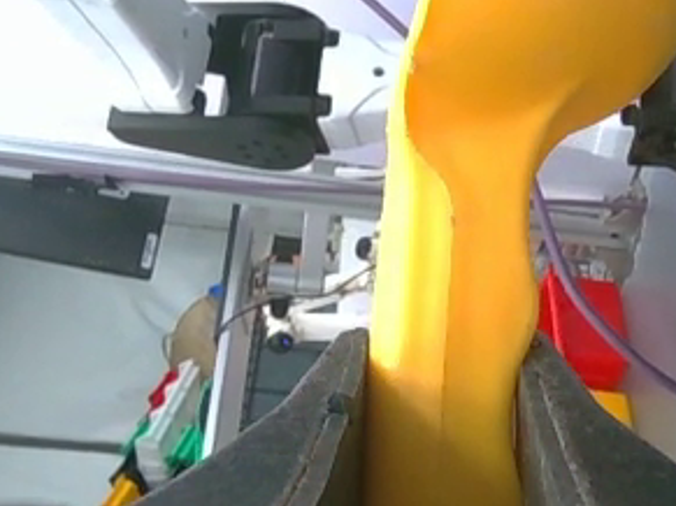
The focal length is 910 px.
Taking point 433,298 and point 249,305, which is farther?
point 249,305

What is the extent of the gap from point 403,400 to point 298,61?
46.3cm

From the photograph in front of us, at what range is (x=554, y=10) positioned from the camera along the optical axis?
0.398ft

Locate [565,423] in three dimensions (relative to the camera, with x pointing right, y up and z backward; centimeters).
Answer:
(2.5, -1.9, -9.9)

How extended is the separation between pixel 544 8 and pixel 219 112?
0.463 m

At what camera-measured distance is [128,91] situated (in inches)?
21.79

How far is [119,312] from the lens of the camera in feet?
12.814

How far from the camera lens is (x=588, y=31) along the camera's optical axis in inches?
4.85

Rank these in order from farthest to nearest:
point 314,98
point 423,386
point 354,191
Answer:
1. point 354,191
2. point 314,98
3. point 423,386

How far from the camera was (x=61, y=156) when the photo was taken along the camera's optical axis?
0.891m

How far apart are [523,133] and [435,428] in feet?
0.138

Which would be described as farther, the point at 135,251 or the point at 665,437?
the point at 135,251

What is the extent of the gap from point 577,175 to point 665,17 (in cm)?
82.1

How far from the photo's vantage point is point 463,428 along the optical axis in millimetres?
118

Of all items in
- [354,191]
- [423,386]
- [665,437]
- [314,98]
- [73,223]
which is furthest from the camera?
[73,223]

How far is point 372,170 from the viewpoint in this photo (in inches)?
34.08

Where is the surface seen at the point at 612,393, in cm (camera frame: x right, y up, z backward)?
(27.7, -14.2, -89.8)

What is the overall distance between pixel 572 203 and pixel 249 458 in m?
0.883

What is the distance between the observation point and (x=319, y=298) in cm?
111.1

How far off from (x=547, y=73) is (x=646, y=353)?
78.9 centimetres

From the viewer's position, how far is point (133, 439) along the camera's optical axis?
322.5cm

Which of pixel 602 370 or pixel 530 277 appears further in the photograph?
pixel 602 370

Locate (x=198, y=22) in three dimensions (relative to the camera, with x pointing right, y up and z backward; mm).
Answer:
(-82, 138, -554)
